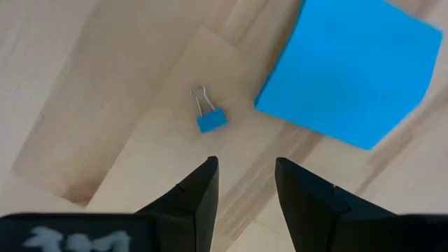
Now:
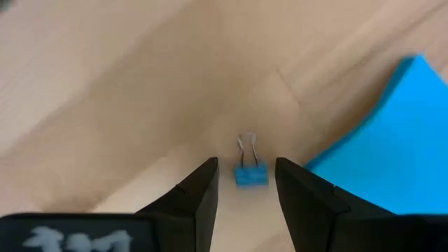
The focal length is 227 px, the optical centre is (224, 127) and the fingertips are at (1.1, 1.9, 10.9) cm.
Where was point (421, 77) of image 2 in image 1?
out of view
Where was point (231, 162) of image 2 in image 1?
[192, 114]
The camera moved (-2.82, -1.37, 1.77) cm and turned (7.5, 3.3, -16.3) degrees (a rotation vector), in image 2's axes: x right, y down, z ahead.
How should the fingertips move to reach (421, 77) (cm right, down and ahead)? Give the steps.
In image 1: out of view, so can't triangulate
Depth by eye ≈ 9.6 cm
Right of the camera = (x - centre x) · depth / focal length = (421 - 224) · 9.6 / 227 = 8.3 cm
Down from the camera = (y - centre y) · depth / focal length = (77 - 127) · 9.6 / 227 = -2.1 cm
From the fingertips = (right, down, depth) - fingertips = (8.3, -2.1, 9.6) - (1.1, 1.9, 10.9) = (7.2, -4.0, -1.3) cm
Between the fingers? no
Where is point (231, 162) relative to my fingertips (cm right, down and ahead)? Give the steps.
In image 1: (192, 114)
Lens distortion: small
With the camera's turn undone = (192, 114) rotated by (-7.5, -3.3, 16.3) degrees = (180, 133)
Parallax in x = 180 - 231 = -51 px
Pixels from centre = 180 - 224 = -44 px
Depth = (focal length · move right - pixels from centre · move ahead) / parallax = (227 · (-2.82) - (-44) · 1.77) / (-51) = (-640.14 - (-77.88)) / (-51) = -562.26 / (-51) = 11.0 cm
Right of the camera = (x - centre x) · depth / focal length = (231 - 224) · 11.0 / 227 = 0.3 cm
Down from the camera = (y - centre y) · depth / focal length = (162 - 127) · 11.0 / 227 = 1.7 cm
From the fingertips = (right, down, depth) - fingertips = (0.3, 1.7, 11.0) - (1.1, 1.9, 10.9) = (-0.8, -0.2, 0.1) cm
Between the fingers? yes
